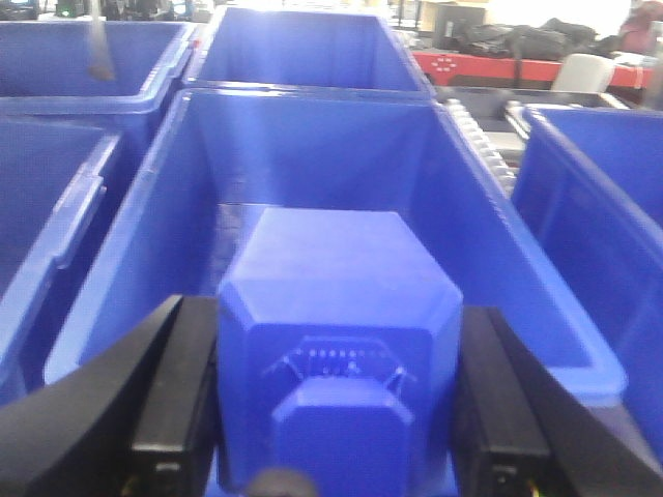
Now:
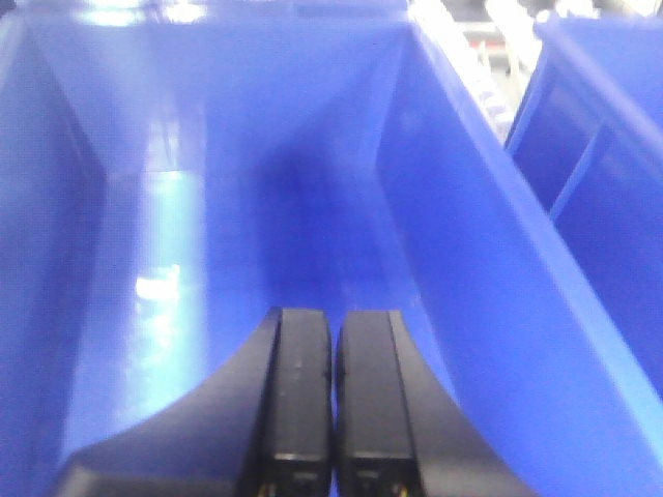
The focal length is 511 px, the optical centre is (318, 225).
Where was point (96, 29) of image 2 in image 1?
[231, 101]
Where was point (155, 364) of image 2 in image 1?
hidden
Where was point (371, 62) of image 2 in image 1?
[406, 131]
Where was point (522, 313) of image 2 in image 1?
[494, 265]
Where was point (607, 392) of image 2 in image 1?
[533, 287]
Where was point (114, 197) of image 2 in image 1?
[222, 217]
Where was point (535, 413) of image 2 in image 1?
hidden
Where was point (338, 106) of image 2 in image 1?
[382, 161]
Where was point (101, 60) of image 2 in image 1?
[229, 122]
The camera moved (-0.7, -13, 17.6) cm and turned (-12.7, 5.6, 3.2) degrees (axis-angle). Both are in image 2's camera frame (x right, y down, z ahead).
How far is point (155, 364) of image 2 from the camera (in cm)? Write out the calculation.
Match in image 1: hidden, so can't triangulate
Estimated depth ~ 39.1 cm
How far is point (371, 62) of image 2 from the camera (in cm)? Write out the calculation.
Match in image 1: (406, 131)
Lens distortion: small
With the camera's turn undone = (406, 131) rotated by (12.7, -5.6, -3.2) degrees = (350, 5)
Parallax in y = 5 - 62 = -57 px
Pixels from centre = 5 - 225 = -220 px
Depth = (focal length * move down - pixels from centre * move ahead) / parallax = (511 * (-13) - (-220) * 17.6) / (-57) = (-6643 - (-3872)) / (-57) = -2771 / (-57) = 48.6 cm
